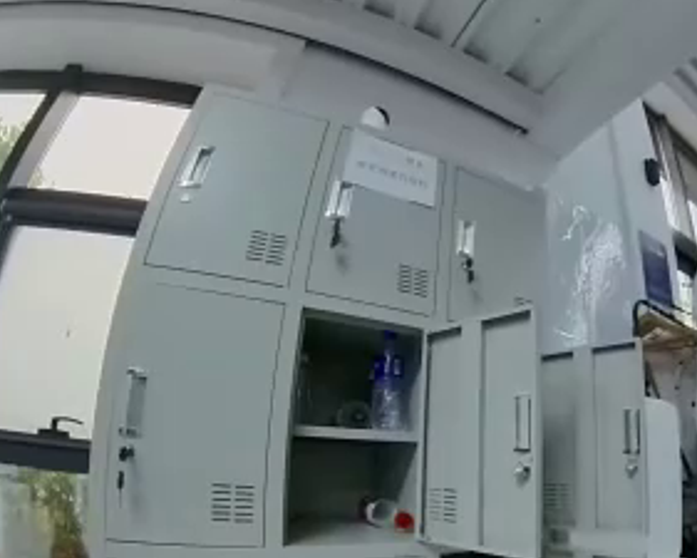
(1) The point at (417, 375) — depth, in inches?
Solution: I'd estimate 31.1 inches.
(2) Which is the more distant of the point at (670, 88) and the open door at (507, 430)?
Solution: That would be the point at (670, 88).
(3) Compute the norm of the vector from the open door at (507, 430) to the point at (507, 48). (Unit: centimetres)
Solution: Best guess: 188.0 centimetres.
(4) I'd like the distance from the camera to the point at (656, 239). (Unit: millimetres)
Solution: Approximately 1863 millimetres.
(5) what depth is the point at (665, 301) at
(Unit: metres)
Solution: I'd estimate 1.674 metres.
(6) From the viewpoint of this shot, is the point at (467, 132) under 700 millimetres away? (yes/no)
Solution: No.
